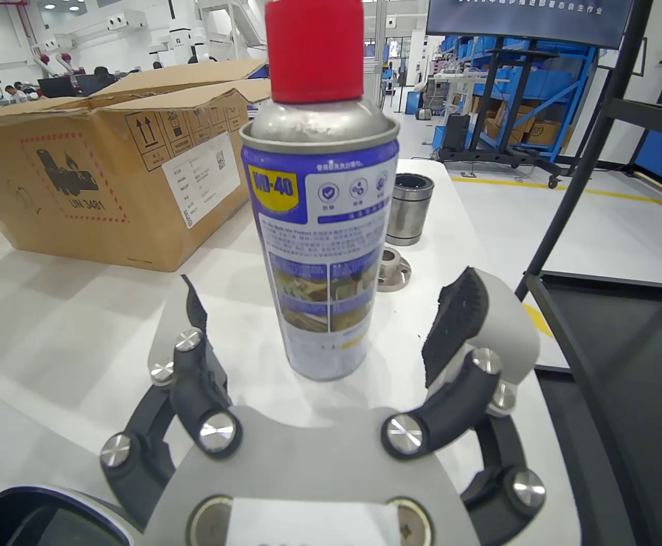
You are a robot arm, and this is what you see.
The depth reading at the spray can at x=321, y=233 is 4 in.
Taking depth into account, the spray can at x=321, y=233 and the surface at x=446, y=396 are 3 in apart.
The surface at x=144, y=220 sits 9 in from the camera.
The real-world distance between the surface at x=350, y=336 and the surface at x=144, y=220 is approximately 9 in.
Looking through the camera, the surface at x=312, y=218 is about 4 in away.
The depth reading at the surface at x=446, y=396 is 3 in.
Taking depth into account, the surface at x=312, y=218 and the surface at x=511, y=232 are 70 in apart.
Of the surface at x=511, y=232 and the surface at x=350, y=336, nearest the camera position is the surface at x=350, y=336.
